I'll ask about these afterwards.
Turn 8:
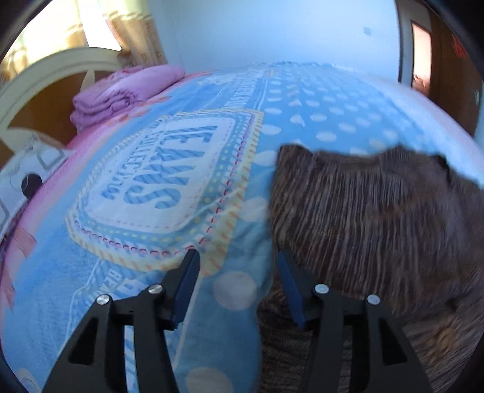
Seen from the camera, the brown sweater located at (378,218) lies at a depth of 13 cm.
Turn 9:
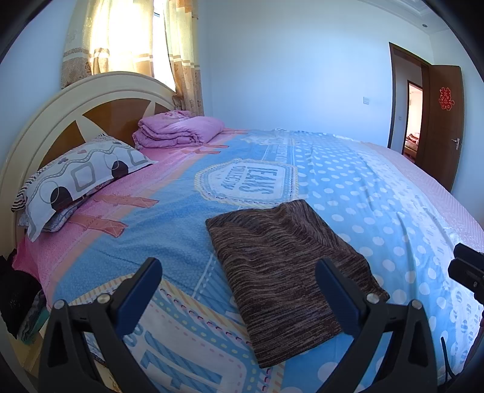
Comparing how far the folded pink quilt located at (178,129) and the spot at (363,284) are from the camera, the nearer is the spot at (363,284).
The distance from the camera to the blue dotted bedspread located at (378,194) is 46 cm.
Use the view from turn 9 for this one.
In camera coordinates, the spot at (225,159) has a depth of 73 cm.
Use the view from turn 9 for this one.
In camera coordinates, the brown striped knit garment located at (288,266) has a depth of 24 cm.
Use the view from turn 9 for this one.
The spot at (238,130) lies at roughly 139 cm from the camera.
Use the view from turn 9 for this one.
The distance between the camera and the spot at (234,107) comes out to 215 cm.
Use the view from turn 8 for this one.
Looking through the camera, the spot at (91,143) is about 39 cm away.
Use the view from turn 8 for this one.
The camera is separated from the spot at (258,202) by 17 cm.
